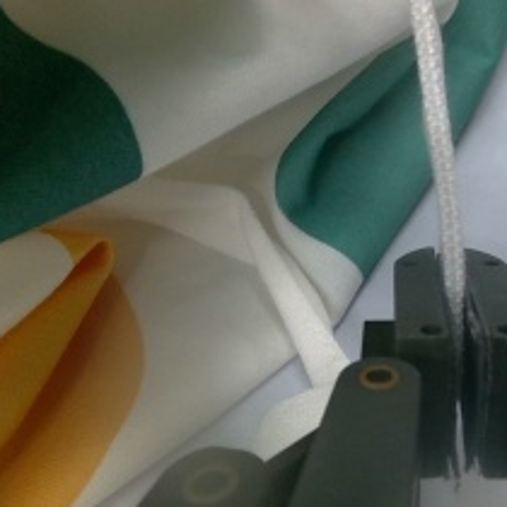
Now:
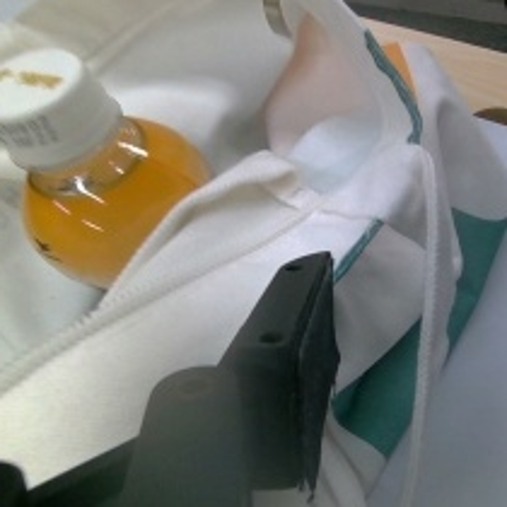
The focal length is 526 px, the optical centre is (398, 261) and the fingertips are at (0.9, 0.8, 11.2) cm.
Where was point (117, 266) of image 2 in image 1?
out of view
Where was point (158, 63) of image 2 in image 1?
out of view
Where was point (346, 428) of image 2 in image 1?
[302, 226]
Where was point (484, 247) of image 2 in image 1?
out of view
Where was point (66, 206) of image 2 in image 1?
out of view
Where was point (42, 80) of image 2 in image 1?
out of view
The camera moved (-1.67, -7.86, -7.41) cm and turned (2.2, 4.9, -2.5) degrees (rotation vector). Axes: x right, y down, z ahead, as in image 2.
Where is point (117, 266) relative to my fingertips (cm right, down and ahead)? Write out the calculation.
Match in image 1: out of view, so can't triangulate
Depth ≈ 16.2 cm
Right of the camera = (x − centre x) × depth ÷ focal length = (117 − 398) × 16.2 ÷ 526 = -8.7 cm
Down from the camera = (y − centre y) × depth ÷ focal length = (266 − 261) × 16.2 ÷ 526 = 0.2 cm
Offset = (right, down, depth) − fingertips = (-8.7, 0.2, 16.2) − (0.9, 0.8, 11.2) = (-9.6, -0.6, 5.0) cm
Between the fingers? no
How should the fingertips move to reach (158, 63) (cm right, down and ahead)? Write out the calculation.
Match in image 1: out of view, so can't triangulate
Depth ≈ 21.1 cm
Right of the camera = (x − centre x) × depth ÷ focal length = (158 − 398) × 21.1 ÷ 526 = -9.6 cm
Down from the camera = (y − centre y) × depth ÷ focal length = (63 − 261) × 21.1 ÷ 526 = -7.9 cm
Offset = (right, down, depth) − fingertips = (-9.6, -7.9, 21.1) − (0.9, 0.8, 11.2) = (-10.5, -8.7, 9.9) cm
Between the fingers? no
